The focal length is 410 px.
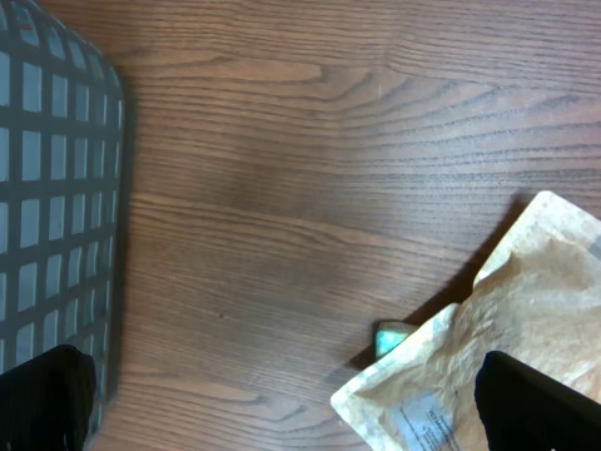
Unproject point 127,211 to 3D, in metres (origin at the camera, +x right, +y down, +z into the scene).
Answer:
(-0.155, -0.013, 0.356)

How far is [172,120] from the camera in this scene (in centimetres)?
34.1

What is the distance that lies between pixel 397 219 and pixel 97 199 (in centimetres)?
22.6

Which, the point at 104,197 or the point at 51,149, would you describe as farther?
the point at 104,197

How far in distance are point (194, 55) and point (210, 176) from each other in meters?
0.100

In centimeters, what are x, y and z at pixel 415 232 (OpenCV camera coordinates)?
(9.0, 0.5, 32.5)

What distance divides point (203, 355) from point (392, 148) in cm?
24.2

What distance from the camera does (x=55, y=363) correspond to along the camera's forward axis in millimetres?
82

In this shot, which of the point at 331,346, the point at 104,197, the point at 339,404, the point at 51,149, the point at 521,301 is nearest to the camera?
the point at 51,149

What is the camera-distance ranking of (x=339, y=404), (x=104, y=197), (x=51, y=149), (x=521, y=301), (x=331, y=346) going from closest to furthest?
(x=51, y=149) → (x=521, y=301) → (x=104, y=197) → (x=339, y=404) → (x=331, y=346)

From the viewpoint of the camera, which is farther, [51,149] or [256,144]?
[256,144]

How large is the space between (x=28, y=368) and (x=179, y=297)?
0.956 ft

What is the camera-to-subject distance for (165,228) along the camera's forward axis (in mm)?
353

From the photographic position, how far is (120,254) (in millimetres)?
360

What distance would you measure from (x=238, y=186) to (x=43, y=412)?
271mm

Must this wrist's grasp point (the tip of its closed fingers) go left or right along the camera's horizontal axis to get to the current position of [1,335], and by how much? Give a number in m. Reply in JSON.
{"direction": "left", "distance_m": 0.149}

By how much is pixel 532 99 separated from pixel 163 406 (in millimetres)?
405

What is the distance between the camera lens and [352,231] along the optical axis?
33.2 centimetres

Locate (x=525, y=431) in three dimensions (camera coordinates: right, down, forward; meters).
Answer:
(0.044, 0.041, 0.082)

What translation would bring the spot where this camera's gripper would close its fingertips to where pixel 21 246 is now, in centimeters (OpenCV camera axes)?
(-14.3, -2.3, 11.3)

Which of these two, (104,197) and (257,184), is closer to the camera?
(104,197)

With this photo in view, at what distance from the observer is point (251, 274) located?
1.141 ft

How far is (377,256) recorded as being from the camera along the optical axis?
332 mm

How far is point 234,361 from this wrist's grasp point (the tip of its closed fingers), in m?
0.284

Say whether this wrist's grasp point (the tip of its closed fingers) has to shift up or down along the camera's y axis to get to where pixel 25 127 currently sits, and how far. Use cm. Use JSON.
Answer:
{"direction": "up", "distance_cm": 8.4}

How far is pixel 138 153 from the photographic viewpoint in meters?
0.348

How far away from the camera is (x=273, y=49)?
323 mm
